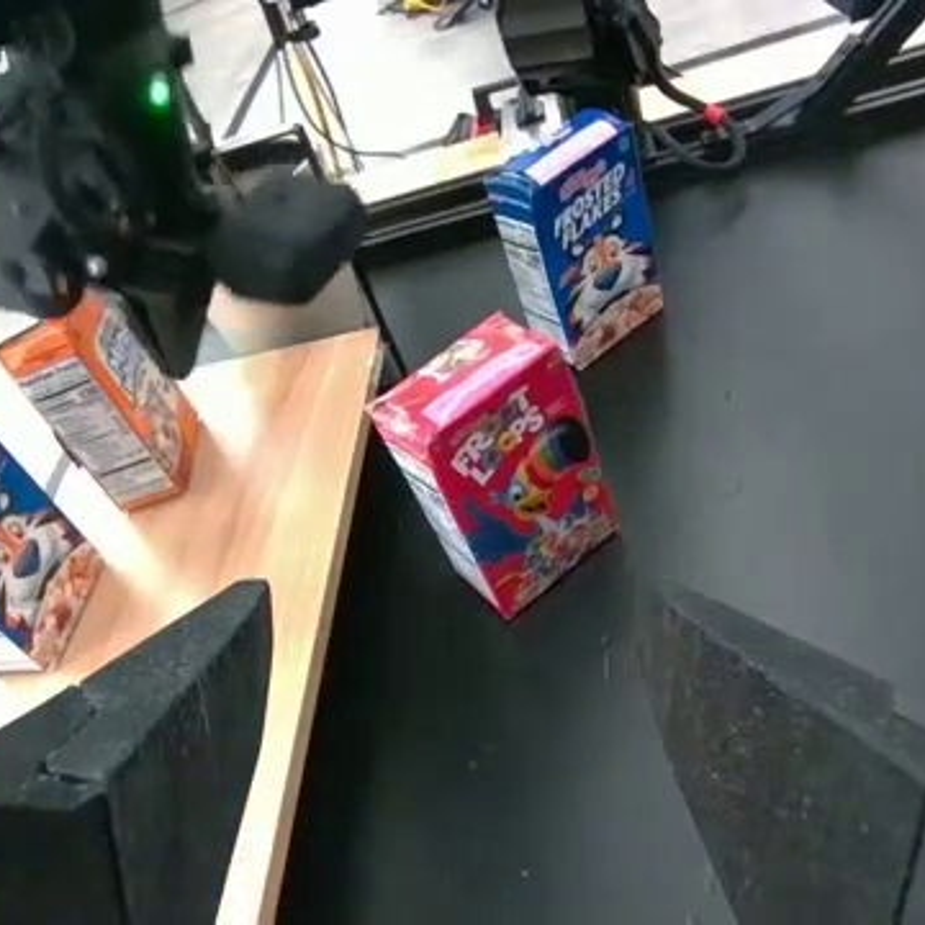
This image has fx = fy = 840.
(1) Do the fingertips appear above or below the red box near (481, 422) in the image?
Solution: The fingertips appear below the red box near (481, 422) in the image.
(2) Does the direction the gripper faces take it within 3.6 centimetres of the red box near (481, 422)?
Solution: No
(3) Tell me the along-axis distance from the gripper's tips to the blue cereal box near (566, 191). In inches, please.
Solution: The remaining forward travel before the fingers are even with the blue cereal box near (566, 191) is 14.0 inches.
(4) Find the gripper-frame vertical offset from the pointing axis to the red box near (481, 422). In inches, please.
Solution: In the gripper's own frame, the vertical correction needed to align with the red box near (481, 422) is 1.5 inches down.
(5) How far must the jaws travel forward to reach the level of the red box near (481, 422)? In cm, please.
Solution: Only counting the approach direction, the red box near (481, 422) is forward of the fingertip plane by 21.9 centimetres.
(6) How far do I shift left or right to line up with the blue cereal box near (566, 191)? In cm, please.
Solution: The left-right offset of the blue cereal box near (566, 191) with respect to the end effector is 8.3 centimetres to the right.
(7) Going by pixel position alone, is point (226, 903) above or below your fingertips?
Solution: In the photo, point (226, 903) is below the fingertips.
